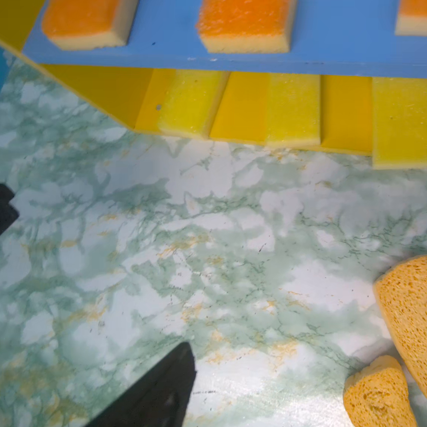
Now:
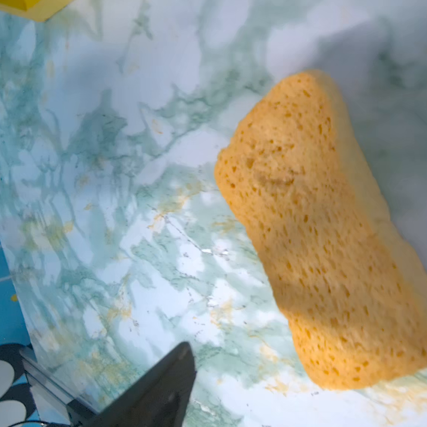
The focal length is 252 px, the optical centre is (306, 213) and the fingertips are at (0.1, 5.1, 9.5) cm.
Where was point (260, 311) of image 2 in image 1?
[220, 309]
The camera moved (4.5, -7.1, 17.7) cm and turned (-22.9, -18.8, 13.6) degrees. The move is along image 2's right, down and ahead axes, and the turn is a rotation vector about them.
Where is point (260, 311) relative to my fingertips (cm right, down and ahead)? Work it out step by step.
Match in image 1: (220, 309)
Lens distortion: small
Corrected for the turn = (220, 309) rotated by (22.9, 18.8, -13.6) degrees = (320, 208)
Disparity in y = 208 - 311 = -103 px
Pixels from centre = 208 - 213 = -5 px
Depth = (focal length * move down - pixels from centre * move ahead) / disparity = (252 * (-7.1) - (-5) * 17.7) / (-103) = (-1789.2 - (-88.5)) / (-103) = -1700.7 / (-103) = 16.5 cm
Right of the camera: about -3.1 cm
Down from the camera: about 6.0 cm
From the fingertips = (right, down, depth) - fingertips = (-3.1, 6.0, 16.5) - (0.1, 5.1, 9.5) = (-3.2, 0.9, 7.0) cm
Would closing now pinch that exact spot? no
